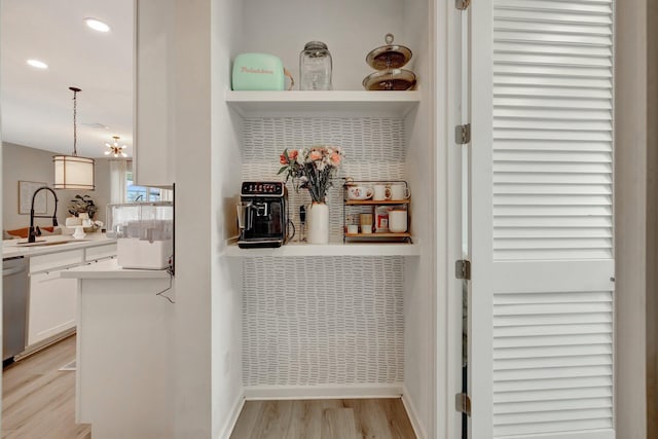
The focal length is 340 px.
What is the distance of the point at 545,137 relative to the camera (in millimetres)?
1521

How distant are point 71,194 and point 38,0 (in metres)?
7.27

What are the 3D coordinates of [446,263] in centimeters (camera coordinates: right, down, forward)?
(54, 20, 154)

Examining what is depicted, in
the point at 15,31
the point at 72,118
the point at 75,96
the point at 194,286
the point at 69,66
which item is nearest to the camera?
the point at 194,286

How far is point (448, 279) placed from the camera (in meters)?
1.53

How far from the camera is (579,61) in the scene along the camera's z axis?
1529 millimetres

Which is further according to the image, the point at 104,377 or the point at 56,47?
the point at 56,47

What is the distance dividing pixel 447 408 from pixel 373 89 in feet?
5.50

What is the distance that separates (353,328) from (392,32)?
73.4 inches

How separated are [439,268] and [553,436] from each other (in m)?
0.95

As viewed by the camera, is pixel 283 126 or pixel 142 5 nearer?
pixel 142 5

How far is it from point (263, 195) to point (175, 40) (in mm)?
812

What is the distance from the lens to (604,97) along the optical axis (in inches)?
60.6

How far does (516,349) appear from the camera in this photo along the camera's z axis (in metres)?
1.54

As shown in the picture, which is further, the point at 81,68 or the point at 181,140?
the point at 81,68

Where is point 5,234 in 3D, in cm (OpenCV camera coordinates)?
(-505, 24, 524)

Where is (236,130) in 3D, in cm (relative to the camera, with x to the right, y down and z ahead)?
(-53, -51, 193)

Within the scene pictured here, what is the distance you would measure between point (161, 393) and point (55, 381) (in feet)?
4.89

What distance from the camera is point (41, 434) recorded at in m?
1.91

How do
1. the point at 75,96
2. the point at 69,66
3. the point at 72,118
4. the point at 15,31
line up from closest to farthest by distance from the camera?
the point at 15,31 < the point at 69,66 < the point at 75,96 < the point at 72,118

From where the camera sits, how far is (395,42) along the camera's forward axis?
209cm

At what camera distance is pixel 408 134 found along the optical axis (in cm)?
199

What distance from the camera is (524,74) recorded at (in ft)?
4.97
